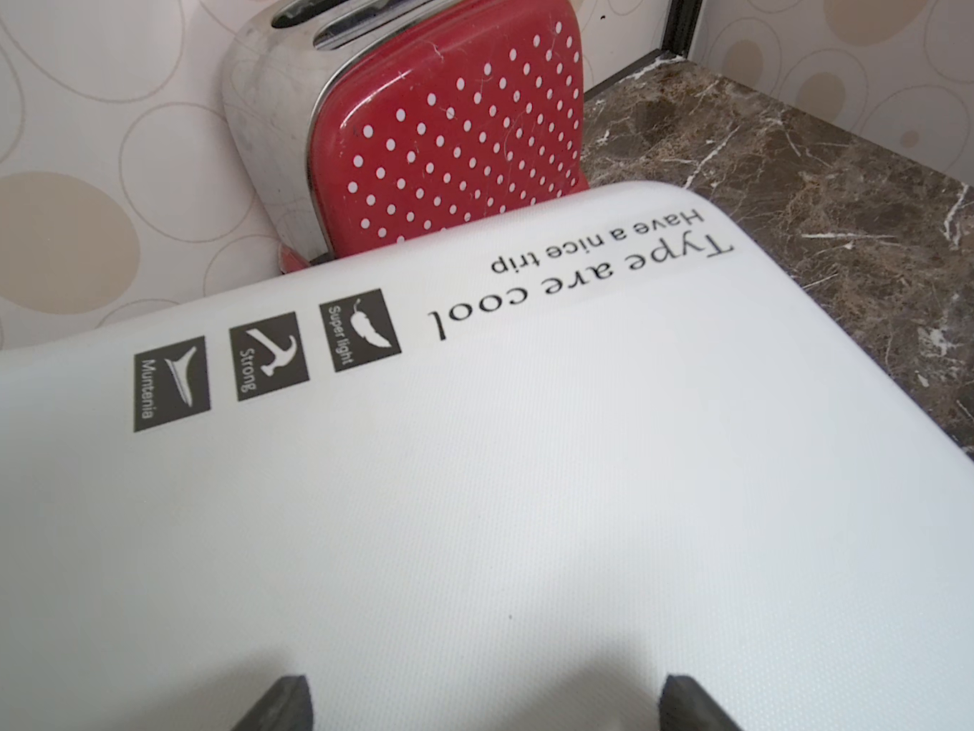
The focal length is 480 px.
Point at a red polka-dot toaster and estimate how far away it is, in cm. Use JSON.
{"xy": [402, 110], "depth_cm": 30.1}
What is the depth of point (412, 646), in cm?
10.7
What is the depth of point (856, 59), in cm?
55.9
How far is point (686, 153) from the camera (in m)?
0.537
